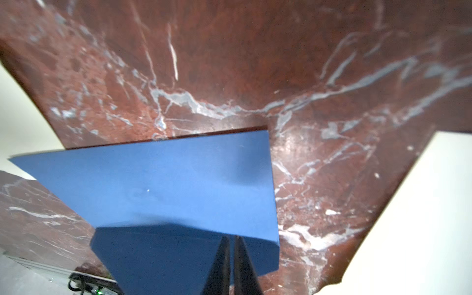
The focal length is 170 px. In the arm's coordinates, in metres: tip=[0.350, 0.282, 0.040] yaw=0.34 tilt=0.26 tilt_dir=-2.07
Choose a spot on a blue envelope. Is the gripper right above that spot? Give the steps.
Blue envelope: at (163, 196)
Going straight down, the gripper lands at: (240, 197)
Offset right in the picture ~ -0.064 m
Offset up in the picture ~ -0.013 m
Picture right, in the arm's axes = (cos(yaw), sin(yaw)) = (cos(0.34), sin(0.34)) = (0.943, 0.333)
Picture up, in the arm's axes = (-sin(yaw), cos(yaw)) = (-0.333, 0.943)
Move = offset right * picture right + offset up * picture up = -0.064 * (0.943, 0.333) + (-0.013) * (-0.333, 0.943) = (-0.056, -0.034) m
Target = tip + move = (0.350, 0.282) + (-0.056, -0.034) = (0.294, 0.248) m
Length of the move = sqrt((-0.056)**2 + (-0.034)**2) = 0.066 m
Lined up (within 0.02 m)? 0.066 >= 0.02, so no
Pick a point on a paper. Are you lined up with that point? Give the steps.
Paper: at (413, 255)
Going straight down, the gripper lands at: (240, 197)
Offset right in the picture ~ 0.121 m
Offset up in the picture ~ -0.025 m
Picture right, in the arm's axes = (cos(yaw), sin(yaw)) = (cos(0.34), sin(0.34)) = (0.943, 0.333)
Picture up, in the arm's axes = (-sin(yaw), cos(yaw)) = (-0.333, 0.943)
Move = offset right * picture right + offset up * picture up = 0.121 * (0.943, 0.333) + (-0.025) * (-0.333, 0.943) = (0.122, 0.017) m
Target = tip + move = (0.350, 0.282) + (0.122, 0.017) = (0.472, 0.299) m
Length of the move = sqrt(0.122**2 + 0.017**2) = 0.123 m
Lined up (within 0.02 m)? 0.123 >= 0.02, so no
